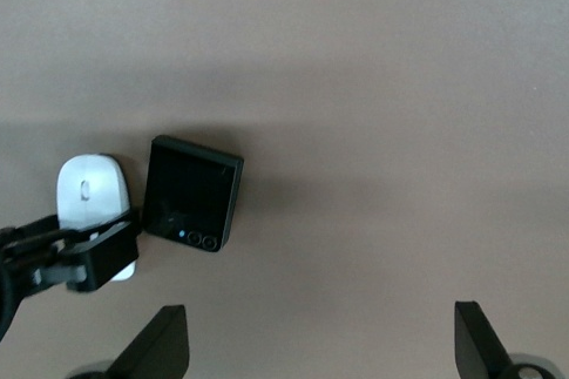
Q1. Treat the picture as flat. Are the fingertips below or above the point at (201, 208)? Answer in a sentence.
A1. In the picture, the fingertips are below the point at (201, 208).

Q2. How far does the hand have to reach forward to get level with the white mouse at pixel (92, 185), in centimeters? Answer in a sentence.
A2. In the pointing direction, the distance still to close between the jaws and the white mouse at pixel (92, 185) is 20.2 cm.

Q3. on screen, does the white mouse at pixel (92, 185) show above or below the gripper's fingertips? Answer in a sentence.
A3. The white mouse at pixel (92, 185) appears above the gripper's fingertips in the camera image.

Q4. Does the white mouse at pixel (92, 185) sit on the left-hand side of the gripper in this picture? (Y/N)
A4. Y.

